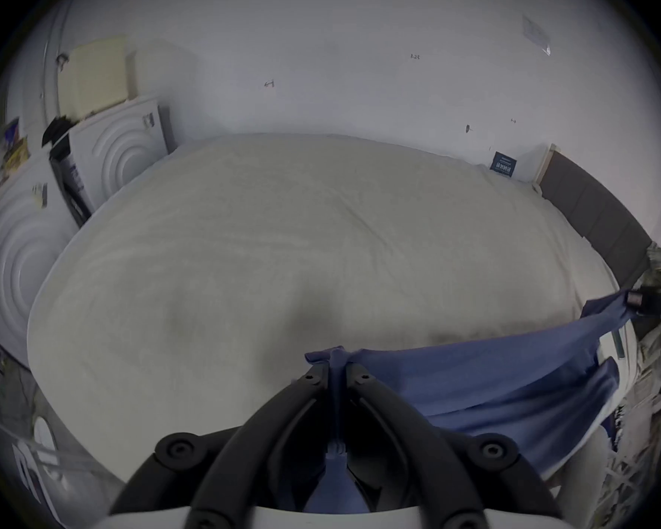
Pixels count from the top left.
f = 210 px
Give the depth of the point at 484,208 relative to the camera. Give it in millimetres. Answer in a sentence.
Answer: The estimated depth of the point at 484,208 from the camera is 493 mm.
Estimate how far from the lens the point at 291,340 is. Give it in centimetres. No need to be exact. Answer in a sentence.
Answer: The point at 291,340 appears at a camera distance of 22 cm.
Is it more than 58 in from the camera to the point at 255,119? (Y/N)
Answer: N
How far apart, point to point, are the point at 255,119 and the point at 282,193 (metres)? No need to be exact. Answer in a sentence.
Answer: The actual distance between the point at 255,119 and the point at 282,193 is close to 0.78 m.
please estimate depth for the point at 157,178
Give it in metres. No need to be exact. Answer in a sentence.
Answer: The z-distance from the camera to the point at 157,178 is 0.50 m.
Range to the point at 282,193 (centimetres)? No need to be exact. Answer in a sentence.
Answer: The distance from the camera to the point at 282,193 is 43 cm.
